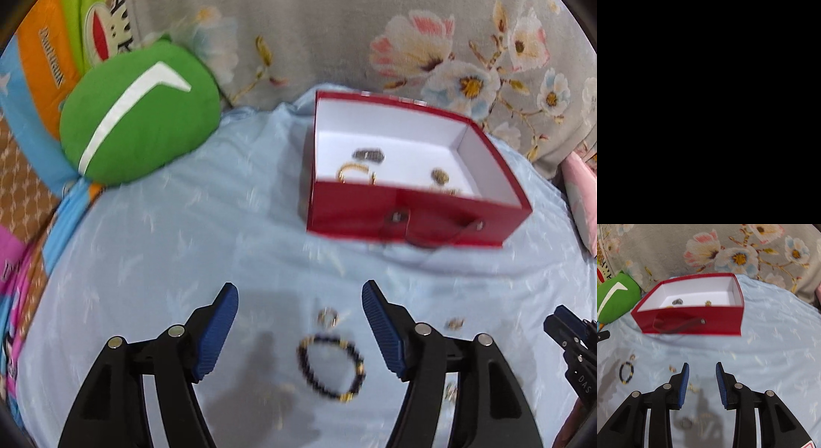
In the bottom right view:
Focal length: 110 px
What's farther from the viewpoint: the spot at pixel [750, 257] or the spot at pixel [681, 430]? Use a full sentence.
Of the spot at pixel [750, 257] and the spot at pixel [681, 430], the more remote from the camera is the spot at pixel [750, 257].

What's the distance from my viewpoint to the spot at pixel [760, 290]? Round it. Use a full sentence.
The distance between the lens and the spot at pixel [760, 290] is 0.41 m.

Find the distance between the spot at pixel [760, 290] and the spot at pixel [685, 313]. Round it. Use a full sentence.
The spot at pixel [760, 290] and the spot at pixel [685, 313] sit about 0.36 m from each other.

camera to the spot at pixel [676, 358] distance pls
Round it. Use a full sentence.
From the look of it, the spot at pixel [676, 358] is 0.24 m from the camera.

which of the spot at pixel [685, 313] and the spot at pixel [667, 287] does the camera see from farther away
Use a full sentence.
Comparing the spot at pixel [685, 313] with the spot at pixel [667, 287], the object at greater depth is the spot at pixel [667, 287].

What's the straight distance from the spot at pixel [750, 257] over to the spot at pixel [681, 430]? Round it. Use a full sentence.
In the real scene, the spot at pixel [750, 257] and the spot at pixel [681, 430] are separated by 0.63 m, point to point.

